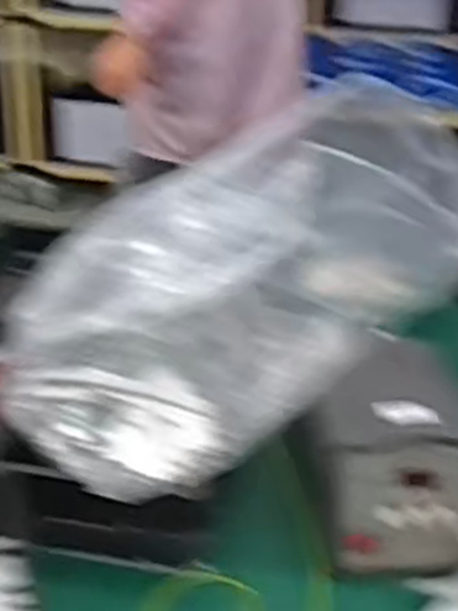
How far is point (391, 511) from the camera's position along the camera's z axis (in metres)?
0.679

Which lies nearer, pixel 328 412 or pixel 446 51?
pixel 328 412

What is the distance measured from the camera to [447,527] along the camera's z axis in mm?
676

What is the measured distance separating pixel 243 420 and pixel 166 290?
0.431 ft

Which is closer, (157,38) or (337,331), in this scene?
(337,331)

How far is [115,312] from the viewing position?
65.9cm

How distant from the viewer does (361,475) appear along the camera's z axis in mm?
662

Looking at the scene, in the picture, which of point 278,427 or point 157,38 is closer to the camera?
point 278,427

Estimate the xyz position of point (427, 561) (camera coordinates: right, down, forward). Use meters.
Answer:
(0.143, 0.184, 0.673)

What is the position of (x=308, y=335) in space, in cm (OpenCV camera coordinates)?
(6.4, 2.4, 76.0)

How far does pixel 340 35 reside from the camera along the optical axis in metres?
2.590

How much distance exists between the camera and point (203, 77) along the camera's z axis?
1.767m

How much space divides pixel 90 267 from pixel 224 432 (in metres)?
0.159

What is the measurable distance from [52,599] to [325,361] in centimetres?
28.1

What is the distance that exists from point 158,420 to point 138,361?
88 mm

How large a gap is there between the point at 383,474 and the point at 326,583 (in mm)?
87

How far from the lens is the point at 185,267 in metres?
0.630

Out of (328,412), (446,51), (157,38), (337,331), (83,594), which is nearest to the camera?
(83,594)

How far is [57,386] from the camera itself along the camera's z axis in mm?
730

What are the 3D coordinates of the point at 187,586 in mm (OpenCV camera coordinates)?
(-30, 197, 647)

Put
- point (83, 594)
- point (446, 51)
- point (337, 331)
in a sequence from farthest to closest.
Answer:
point (446, 51) → point (337, 331) → point (83, 594)

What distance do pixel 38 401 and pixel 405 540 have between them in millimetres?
295

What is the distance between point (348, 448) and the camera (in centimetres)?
66.5
